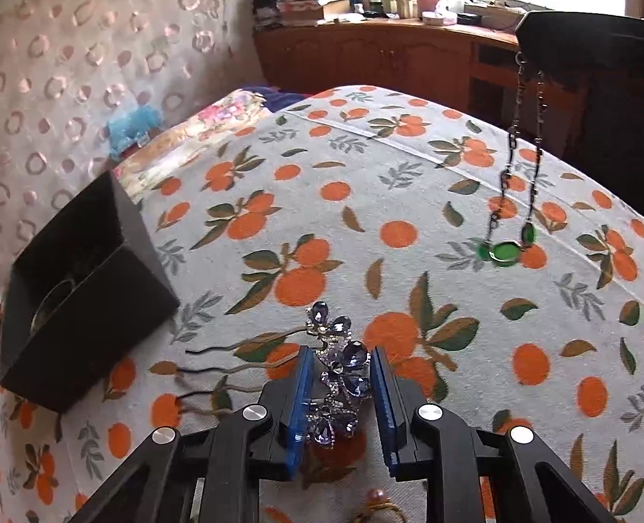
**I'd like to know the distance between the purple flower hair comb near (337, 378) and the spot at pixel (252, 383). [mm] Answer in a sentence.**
My estimate is 44mm.

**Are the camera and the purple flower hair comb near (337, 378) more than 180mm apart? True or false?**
False.

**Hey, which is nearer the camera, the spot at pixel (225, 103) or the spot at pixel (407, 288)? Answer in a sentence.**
The spot at pixel (407, 288) sits closer.

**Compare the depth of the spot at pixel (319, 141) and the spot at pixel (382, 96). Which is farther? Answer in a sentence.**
It would be the spot at pixel (382, 96).

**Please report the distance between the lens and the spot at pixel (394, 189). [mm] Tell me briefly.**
Depth: 194mm.

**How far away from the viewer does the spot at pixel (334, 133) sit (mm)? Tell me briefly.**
Maybe 255mm.

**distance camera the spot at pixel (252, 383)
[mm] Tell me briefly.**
Depth: 129mm.

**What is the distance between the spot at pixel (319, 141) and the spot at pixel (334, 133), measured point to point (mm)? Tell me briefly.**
~18mm

